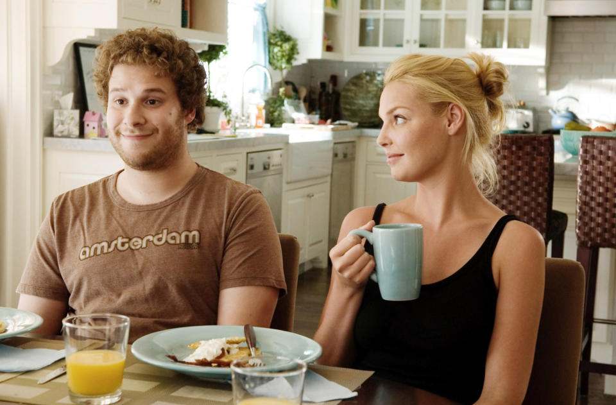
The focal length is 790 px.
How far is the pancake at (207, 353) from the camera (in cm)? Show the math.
Opposite edges: (166, 356), (259, 348)
True span ≈ 13.3 cm
Span in the image = √((259 − 166)² + (356 − 348)²) = 93 px
Depth = focal length × true span ÷ span in the image = 790 × 13.3 ÷ 93 = 113.0 cm
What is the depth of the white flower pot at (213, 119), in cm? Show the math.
Opposite edges: (215, 106), (210, 132)
True span ≈ 14.7 cm
Span in the image = √((215 − 210)² + (132 − 106)²) = 26 px
Depth = focal length × true span ÷ span in the image = 790 × 14.7 ÷ 26 = 446.7 cm
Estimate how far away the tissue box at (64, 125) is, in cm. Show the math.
Opposite edges: (66, 109), (66, 137)
True span ≈ 12.5 cm
Span in the image = 137 − 109 = 28 px
Depth = focal length × true span ÷ span in the image = 790 × 12.5 ÷ 28 = 352.7 cm
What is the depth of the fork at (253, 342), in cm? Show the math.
Opposite edges: (248, 324), (257, 365)
True span ≈ 6.4 cm
Span in the image = √((257 − 248)² + (365 − 324)²) = 42 px
Depth = focal length × true span ÷ span in the image = 790 × 6.4 ÷ 42 = 120.4 cm
